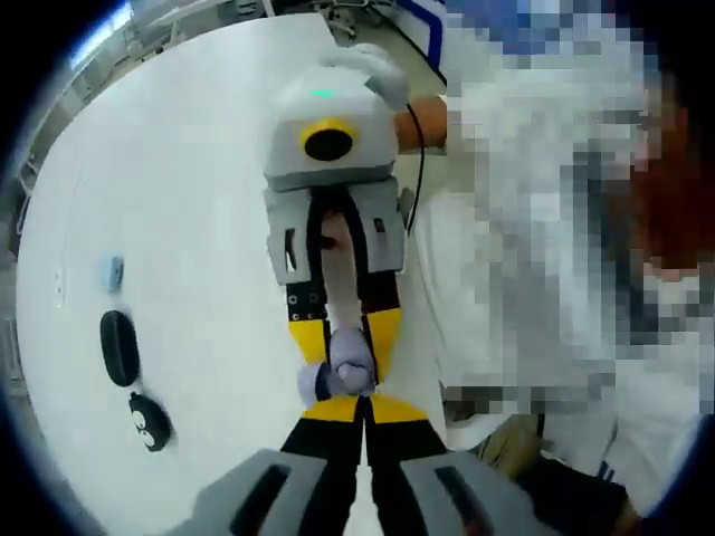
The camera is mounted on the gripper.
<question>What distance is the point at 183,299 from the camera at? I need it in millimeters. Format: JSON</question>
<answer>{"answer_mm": 187}</answer>
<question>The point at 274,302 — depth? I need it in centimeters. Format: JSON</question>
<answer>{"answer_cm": 20.6}</answer>
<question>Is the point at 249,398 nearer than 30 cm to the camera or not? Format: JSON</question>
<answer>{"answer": true}</answer>
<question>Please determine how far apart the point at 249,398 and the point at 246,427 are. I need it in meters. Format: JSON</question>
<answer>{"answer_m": 0.035}</answer>
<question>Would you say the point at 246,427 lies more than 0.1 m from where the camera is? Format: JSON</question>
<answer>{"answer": true}</answer>
